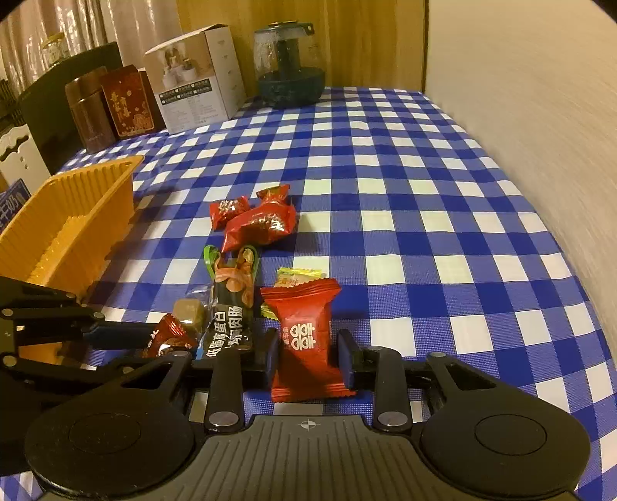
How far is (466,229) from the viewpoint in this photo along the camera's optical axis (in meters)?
0.230

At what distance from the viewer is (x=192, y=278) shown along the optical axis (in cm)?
22.3

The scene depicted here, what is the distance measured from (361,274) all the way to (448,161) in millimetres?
217

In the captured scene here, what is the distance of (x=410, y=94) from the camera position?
50.1cm

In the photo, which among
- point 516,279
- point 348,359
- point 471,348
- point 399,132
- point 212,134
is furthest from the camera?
point 212,134

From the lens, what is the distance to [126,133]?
502 mm

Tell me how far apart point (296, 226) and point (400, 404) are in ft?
0.670

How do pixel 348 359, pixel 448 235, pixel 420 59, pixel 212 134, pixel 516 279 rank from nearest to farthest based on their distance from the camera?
pixel 348 359, pixel 516 279, pixel 448 235, pixel 212 134, pixel 420 59

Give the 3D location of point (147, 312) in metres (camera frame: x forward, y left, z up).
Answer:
(0.203, 0.128, -0.036)

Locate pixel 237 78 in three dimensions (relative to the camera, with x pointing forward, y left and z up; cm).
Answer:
(48.5, 14.3, 38.3)

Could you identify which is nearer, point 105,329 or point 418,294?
point 105,329

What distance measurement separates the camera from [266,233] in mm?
219

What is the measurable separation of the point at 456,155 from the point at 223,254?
0.310 metres

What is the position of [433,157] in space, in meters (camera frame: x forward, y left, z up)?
(0.316, -0.157, 0.136)

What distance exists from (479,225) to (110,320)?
0.338 meters

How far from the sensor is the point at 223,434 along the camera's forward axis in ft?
0.173

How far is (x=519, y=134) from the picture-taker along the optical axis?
24.6 centimetres

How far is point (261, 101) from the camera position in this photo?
0.523 meters

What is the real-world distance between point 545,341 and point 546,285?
0.055 m

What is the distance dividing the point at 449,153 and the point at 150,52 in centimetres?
52.0

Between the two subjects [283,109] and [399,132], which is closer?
[399,132]

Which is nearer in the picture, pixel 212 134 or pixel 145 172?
pixel 145 172

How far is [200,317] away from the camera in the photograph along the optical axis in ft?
0.609
